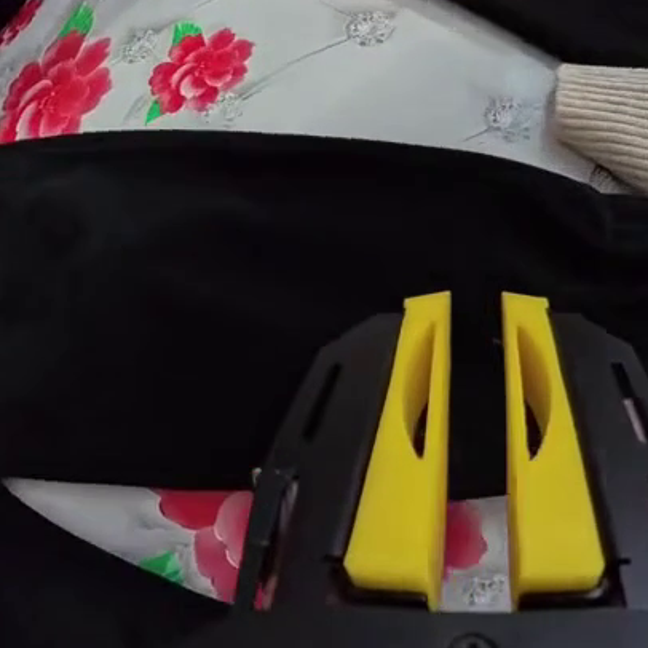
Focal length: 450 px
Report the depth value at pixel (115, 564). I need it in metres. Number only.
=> 0.395
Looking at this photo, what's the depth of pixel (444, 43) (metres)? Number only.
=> 0.390
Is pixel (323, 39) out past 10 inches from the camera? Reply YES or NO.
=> YES
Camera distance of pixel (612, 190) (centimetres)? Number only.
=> 32.7
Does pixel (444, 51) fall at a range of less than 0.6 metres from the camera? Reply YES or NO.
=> YES
